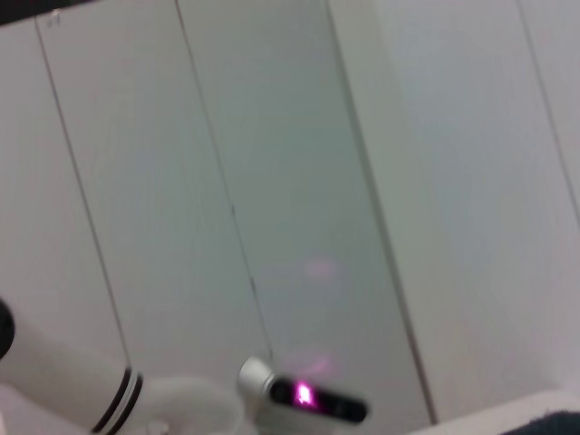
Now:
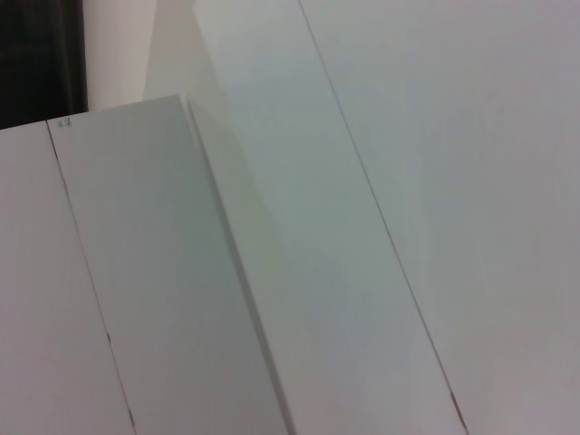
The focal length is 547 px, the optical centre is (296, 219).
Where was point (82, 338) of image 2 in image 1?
[210, 201]
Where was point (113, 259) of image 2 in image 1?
[237, 127]
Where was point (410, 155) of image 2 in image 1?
out of view
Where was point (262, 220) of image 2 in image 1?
[390, 89]
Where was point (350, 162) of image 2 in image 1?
[509, 15]
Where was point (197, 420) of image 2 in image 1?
[314, 285]
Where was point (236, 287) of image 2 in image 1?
[358, 161]
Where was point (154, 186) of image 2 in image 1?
[277, 50]
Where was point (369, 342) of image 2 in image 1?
[506, 226]
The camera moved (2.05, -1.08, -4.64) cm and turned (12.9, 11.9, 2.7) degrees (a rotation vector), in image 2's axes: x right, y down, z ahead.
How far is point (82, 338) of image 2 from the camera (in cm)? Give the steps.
Match in image 1: (210, 201)
Lens distortion: small
With the camera's turn undone = (210, 201) rotated by (-12.9, -11.9, -2.7) degrees = (87, 336)
Shift in x = 87 - 82 = 5 px, too small to triangulate
Depth by eye ~ 132.5 cm
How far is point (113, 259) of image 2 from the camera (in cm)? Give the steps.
Match in image 1: (237, 127)
Lens distortion: small
With the camera's turn undone = (237, 127) rotated by (-12.9, -11.9, -2.7) degrees = (117, 256)
Shift in x = 117 - 113 = 4 px, too small to triangulate
Depth by eye ~ 138.2 cm
